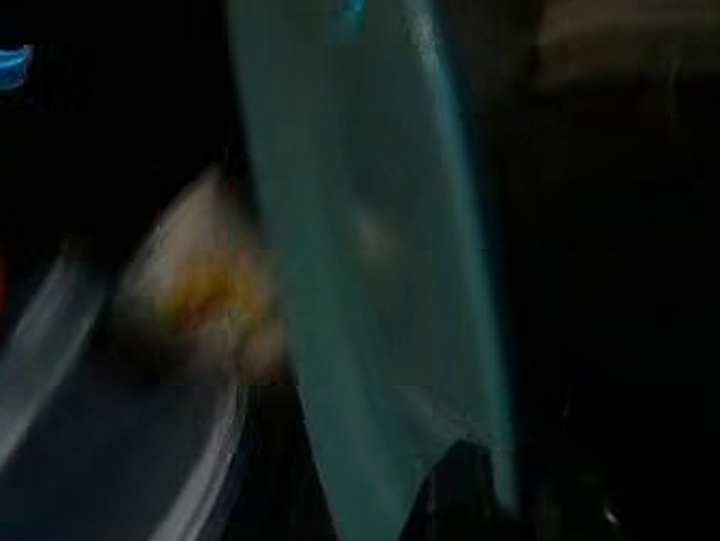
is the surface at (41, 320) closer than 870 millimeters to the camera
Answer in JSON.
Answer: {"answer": true}
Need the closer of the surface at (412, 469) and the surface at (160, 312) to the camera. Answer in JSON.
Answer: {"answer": "surface at (412, 469)"}
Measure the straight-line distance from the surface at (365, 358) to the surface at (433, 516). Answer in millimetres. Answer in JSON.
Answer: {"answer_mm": 110}
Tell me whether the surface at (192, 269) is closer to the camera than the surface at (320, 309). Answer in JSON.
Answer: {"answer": false}
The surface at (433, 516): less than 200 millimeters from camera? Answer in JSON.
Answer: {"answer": true}
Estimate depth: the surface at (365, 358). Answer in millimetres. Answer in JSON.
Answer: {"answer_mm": 192}
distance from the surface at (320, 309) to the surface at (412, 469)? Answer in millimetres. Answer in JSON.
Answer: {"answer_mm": 53}
